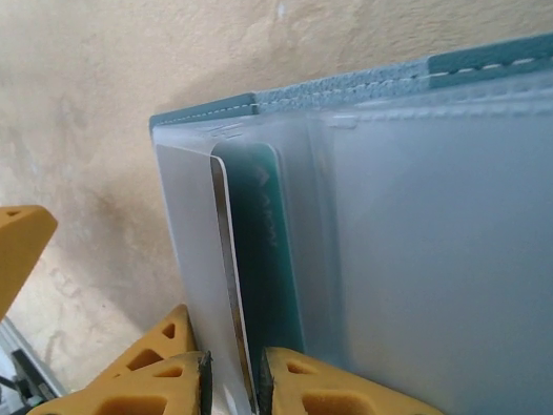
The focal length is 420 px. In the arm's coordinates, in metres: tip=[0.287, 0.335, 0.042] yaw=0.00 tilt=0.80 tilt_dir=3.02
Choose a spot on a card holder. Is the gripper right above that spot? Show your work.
Card holder: pixel (488, 59)
Spot straight below the gripper: (291, 330)
Gap right in the picture ≈ 0.031 m
Gap up in the picture ≈ 0.066 m
Picture right, in the arm's axes = (cos(yaw), sin(yaw)) = (cos(0.00), sin(0.00)) = (1.000, 0.000)
Picture up, in the arm's axes = (-sin(yaw), cos(yaw)) = (0.000, 1.000)
Move = gap right × picture right + gap up × picture up = 0.031 × (1.000, 0.000) + 0.066 × (0.000, 1.000) = (0.031, 0.066) m
New position = tip + move = (0.287, 0.335) + (0.031, 0.066) = (0.318, 0.401) m
Length of the move = √(0.031² + 0.066²) = 0.073 m
Lined up (within 0.02 m)? 0.073 ≥ 0.02, so no
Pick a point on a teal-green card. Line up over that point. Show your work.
Teal-green card: pixel (262, 243)
Spot straight below the gripper: (291, 330)
Gap right in the picture ≈ -0.009 m
Gap up in the picture ≈ 0.023 m
Picture right, in the arm's axes = (cos(yaw), sin(yaw)) = (cos(0.00), sin(0.00)) = (1.000, 0.000)
Picture up, in the arm's axes = (-sin(yaw), cos(yaw)) = (0.000, 1.000)
Move = gap right × picture right + gap up × picture up = -0.009 × (1.000, 0.000) + 0.023 × (0.000, 1.000) = (-0.009, 0.023) m
New position = tip + move = (0.287, 0.335) + (-0.009, 0.023) = (0.278, 0.358) m
Length of the move = √((-0.009)² + 0.023²) = 0.025 m
Already lined up (within 0.02 m)? 0.025 ≥ 0.02, so no
